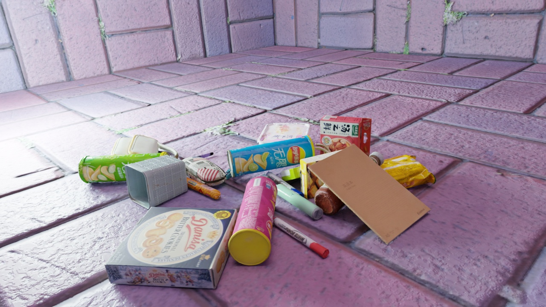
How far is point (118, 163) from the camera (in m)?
0.96
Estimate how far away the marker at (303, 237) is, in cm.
72.0
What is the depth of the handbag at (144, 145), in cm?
111.6
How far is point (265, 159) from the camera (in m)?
0.94
